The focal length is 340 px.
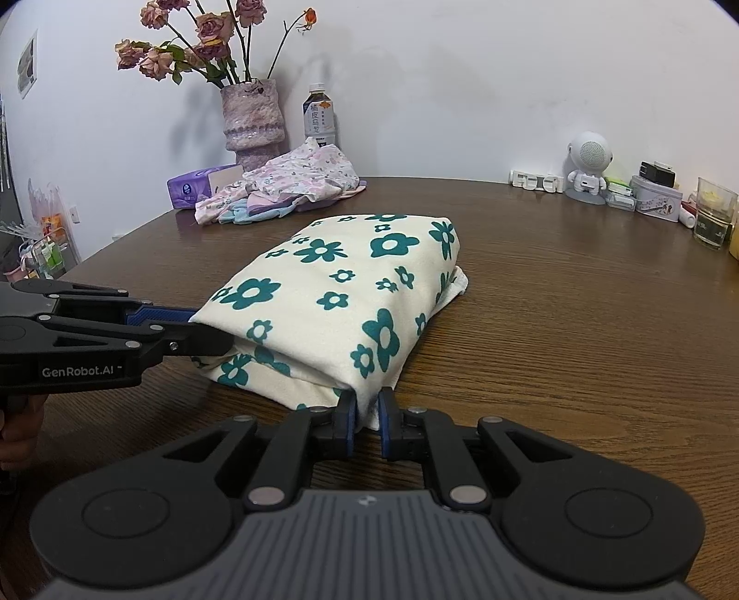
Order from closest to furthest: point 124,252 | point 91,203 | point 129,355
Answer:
point 129,355 → point 124,252 → point 91,203

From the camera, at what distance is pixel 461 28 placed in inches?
18.94

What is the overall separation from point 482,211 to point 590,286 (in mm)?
221

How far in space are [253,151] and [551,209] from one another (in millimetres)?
588

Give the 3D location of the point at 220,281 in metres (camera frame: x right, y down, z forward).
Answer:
(-0.149, -0.031, 0.326)

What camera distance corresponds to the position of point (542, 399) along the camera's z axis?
17.6cm

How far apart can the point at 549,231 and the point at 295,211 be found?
36.0cm

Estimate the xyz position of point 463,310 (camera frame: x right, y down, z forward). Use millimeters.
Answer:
(72, -1, 256)

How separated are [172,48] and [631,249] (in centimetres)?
91.8

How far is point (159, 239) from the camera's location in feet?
1.561

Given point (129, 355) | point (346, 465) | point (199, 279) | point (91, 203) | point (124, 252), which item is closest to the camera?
point (129, 355)

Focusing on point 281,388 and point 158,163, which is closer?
point 281,388

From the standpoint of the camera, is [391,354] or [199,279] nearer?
[391,354]

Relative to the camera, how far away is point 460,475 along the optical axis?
2.47 inches

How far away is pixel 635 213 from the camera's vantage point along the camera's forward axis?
1.551 feet

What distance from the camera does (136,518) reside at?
0.136 ft

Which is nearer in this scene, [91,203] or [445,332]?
[445,332]

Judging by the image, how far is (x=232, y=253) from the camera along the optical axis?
38.5 cm

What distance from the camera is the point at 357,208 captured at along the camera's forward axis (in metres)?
0.493

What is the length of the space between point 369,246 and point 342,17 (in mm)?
661

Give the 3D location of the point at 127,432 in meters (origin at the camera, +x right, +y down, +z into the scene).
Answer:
(-0.150, 0.075, 0.168)

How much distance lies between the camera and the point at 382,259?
0.205m

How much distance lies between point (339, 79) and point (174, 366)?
0.667 metres
